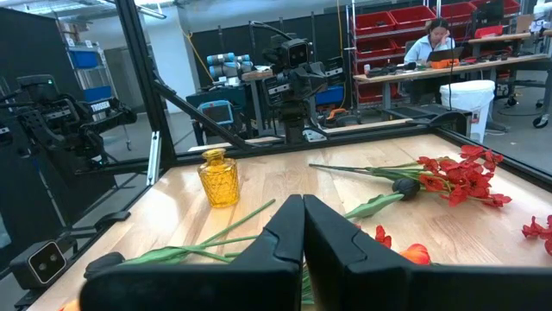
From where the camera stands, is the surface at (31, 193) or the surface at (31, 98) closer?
The surface at (31, 98)
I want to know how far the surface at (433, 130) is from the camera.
Roughly 0.73 metres
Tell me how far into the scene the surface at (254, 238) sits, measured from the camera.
Roughly 0.41 metres
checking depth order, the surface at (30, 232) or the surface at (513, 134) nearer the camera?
The surface at (30, 232)
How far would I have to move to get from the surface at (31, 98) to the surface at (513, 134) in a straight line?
Roughly 3.66 metres
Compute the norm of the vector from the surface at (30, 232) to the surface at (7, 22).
Roughly 1.56 metres
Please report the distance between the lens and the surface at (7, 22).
Roughly 2.05 metres
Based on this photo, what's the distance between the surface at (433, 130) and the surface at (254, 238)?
Roughly 0.58 metres
